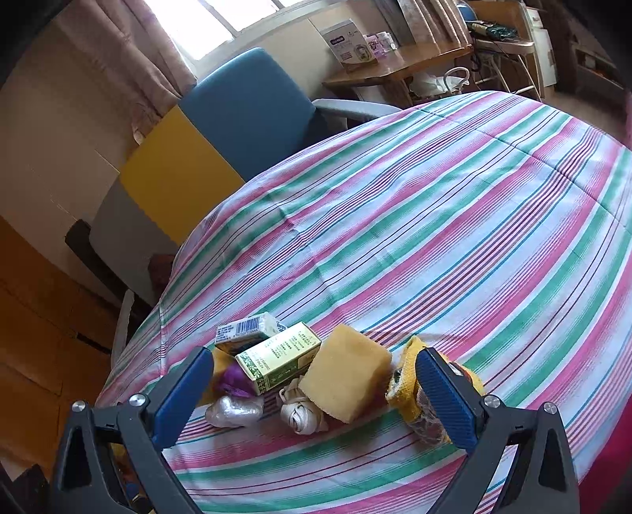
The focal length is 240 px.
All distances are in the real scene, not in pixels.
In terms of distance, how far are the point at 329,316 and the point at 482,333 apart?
0.495ft

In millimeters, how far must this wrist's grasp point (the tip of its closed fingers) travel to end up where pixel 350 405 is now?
65

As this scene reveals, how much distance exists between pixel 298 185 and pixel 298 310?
0.22 metres

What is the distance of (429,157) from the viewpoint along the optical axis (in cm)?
28.6

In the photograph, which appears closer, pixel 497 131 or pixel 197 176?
pixel 497 131

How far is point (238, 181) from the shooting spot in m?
0.81

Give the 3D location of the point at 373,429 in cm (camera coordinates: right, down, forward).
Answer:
(4.7, 12.3, 16.3)

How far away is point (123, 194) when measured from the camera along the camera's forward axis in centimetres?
72.0

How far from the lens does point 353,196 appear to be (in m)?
0.33

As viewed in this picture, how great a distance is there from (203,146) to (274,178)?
54.4 centimetres

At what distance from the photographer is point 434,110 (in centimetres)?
34.1

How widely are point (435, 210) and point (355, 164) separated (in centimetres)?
17.7

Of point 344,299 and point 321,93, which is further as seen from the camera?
point 321,93

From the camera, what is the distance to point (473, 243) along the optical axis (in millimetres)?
199

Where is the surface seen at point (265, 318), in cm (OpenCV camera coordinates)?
(-4.6, 3.9, 22.3)

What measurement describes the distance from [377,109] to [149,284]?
44.41 inches

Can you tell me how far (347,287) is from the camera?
256 millimetres

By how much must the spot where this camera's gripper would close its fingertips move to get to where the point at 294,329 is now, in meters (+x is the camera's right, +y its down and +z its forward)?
(-0.019, 0.012, 0.091)

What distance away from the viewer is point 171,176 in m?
0.73

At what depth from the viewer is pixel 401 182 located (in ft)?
0.94

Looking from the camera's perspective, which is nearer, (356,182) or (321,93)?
(356,182)

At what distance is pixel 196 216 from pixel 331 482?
0.93 meters

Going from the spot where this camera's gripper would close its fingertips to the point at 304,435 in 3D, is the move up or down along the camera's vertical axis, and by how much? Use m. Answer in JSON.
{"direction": "down", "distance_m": 0.109}

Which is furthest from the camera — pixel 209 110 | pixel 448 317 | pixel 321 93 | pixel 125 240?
pixel 321 93

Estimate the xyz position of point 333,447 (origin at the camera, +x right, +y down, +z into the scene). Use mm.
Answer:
(16, 145, 169)

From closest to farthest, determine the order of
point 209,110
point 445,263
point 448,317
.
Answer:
1. point 448,317
2. point 445,263
3. point 209,110

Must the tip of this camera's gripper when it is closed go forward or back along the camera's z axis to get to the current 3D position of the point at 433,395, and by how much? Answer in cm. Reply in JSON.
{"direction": "back", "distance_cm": 4.3}
